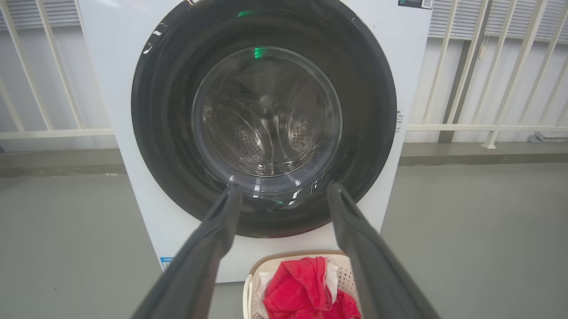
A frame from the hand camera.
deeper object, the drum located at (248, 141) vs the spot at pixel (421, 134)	the spot at pixel (421, 134)
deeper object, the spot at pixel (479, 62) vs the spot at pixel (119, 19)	the spot at pixel (479, 62)
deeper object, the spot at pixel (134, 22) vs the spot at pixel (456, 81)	the spot at pixel (456, 81)
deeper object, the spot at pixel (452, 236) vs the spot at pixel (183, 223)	the spot at pixel (452, 236)
